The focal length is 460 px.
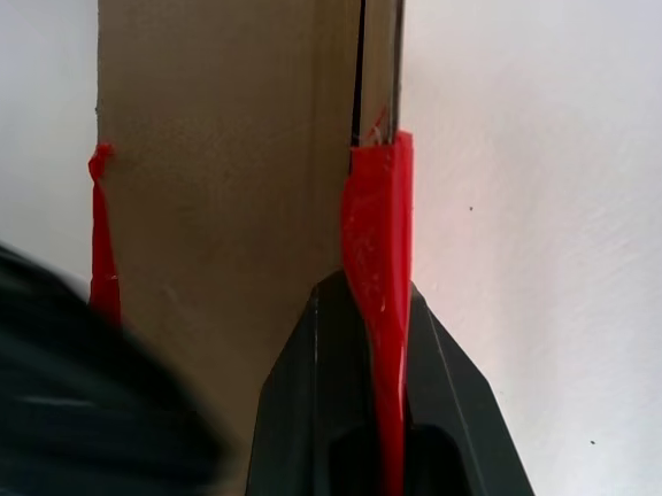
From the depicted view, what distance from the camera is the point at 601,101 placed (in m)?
0.179

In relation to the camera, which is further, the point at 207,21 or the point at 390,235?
the point at 207,21

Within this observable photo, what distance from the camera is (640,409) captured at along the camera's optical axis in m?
0.191

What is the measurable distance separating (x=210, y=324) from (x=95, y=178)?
48 mm

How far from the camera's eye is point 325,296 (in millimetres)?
75

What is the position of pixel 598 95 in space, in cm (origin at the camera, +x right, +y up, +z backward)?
(10.8, 6.1, -17.9)

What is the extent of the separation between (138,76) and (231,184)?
0.120ft

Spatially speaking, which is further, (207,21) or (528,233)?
(528,233)

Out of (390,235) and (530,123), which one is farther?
(530,123)

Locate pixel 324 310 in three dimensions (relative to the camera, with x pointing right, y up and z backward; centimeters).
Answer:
(-0.1, -1.0, -7.1)

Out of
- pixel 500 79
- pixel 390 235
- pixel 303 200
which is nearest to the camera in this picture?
pixel 390 235

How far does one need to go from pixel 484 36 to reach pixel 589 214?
0.085 metres

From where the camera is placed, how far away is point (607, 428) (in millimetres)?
194

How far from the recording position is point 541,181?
187mm

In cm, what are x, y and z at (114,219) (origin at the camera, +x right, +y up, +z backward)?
(-5.5, 0.7, -11.6)

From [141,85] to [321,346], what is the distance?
0.087 metres

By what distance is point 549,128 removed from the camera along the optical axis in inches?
7.23

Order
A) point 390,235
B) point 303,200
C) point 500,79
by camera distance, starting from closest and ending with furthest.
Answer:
point 390,235, point 303,200, point 500,79

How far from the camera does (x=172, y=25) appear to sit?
11.3cm

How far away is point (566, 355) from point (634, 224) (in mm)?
62

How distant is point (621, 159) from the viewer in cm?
18.1

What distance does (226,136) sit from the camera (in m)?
0.113
